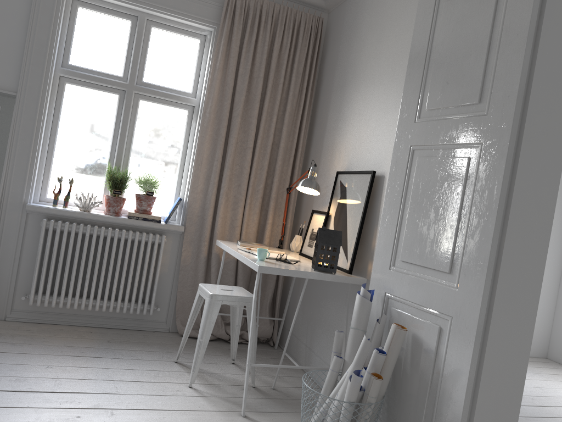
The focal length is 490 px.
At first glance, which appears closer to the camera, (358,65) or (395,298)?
(395,298)

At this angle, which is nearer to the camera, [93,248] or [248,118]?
[93,248]

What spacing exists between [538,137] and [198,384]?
2.17 m

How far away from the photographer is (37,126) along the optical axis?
3.36 m

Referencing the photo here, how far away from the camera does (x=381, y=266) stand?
2.40 m

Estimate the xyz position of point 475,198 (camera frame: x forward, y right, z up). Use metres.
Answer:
(1.97, 0.79, 0.05)

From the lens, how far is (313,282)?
3.48 m

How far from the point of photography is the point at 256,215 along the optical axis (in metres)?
3.78

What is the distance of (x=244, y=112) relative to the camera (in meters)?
3.76

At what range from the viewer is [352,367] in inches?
81.3

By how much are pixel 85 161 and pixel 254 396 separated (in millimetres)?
2096

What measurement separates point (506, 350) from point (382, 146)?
4.45ft

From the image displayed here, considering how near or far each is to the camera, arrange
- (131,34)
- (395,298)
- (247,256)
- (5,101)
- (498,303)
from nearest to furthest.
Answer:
(498,303) → (395,298) → (247,256) → (5,101) → (131,34)

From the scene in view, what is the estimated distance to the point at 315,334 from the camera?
332cm

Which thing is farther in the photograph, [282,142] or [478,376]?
[282,142]

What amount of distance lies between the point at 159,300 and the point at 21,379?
4.30 ft

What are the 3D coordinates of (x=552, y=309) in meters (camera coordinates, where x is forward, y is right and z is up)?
(5.04, 2.81, -1.04)

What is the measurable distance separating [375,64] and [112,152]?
200 centimetres

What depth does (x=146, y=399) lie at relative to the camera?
8.25 ft

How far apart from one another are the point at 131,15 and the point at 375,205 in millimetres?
2313

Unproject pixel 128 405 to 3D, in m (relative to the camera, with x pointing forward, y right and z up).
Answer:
(2.41, -0.76, -0.97)

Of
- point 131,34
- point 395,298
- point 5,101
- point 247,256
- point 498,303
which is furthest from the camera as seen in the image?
point 131,34

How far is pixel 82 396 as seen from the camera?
2.42 m
